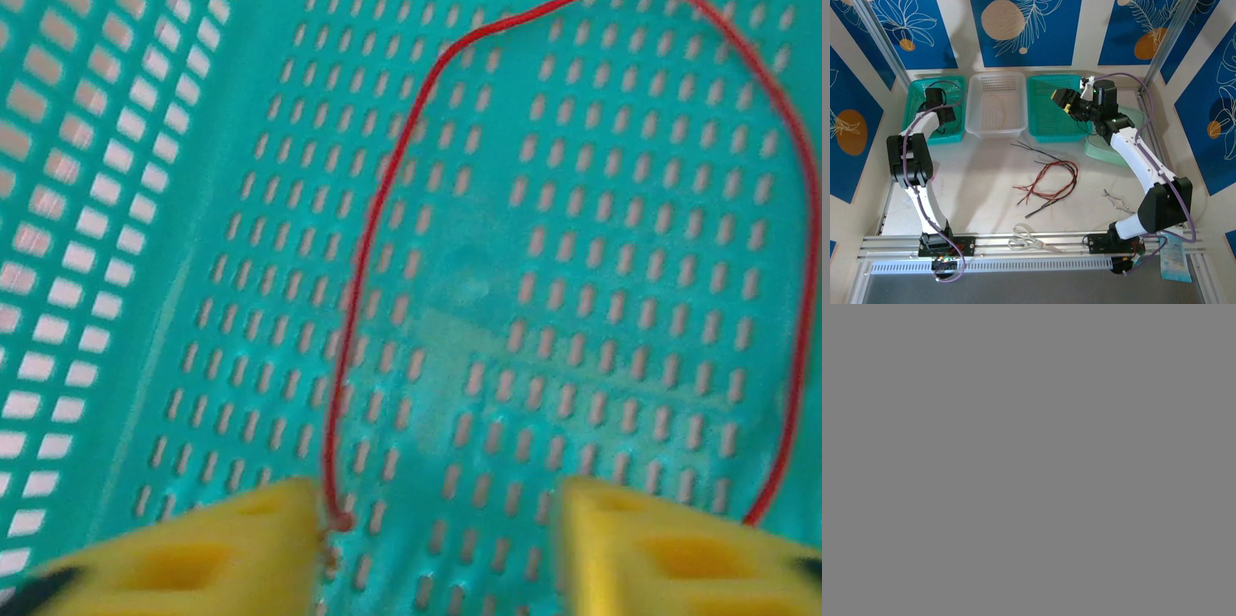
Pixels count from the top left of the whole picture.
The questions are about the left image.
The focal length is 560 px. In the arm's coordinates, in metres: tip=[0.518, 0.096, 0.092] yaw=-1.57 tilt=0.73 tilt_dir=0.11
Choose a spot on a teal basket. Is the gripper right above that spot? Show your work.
Teal basket: pixel (114, 169)
Where the gripper would land: (460, 486)
Error right in the image: about -0.096 m
Error up in the image: about 0.089 m
Image right, in the arm's axes = (cos(yaw), sin(yaw)) = (cos(-1.57), sin(-1.57)) = (0.001, -1.000)
Image up, in the arm's axes = (-sin(yaw), cos(yaw)) = (1.000, 0.001)
Move = error right * image right + error up * image up = -0.096 * (0.001, -1.000) + 0.089 * (1.000, 0.001) = (0.089, 0.096) m
New position = tip + move = (0.518, 0.096) + (0.089, 0.096) = (0.607, 0.192) m
Distance to move = sqrt(0.089^2 + 0.096^2) = 0.131 m
Lined up (within 0.02 m)? 0.131 >= 0.02, so no
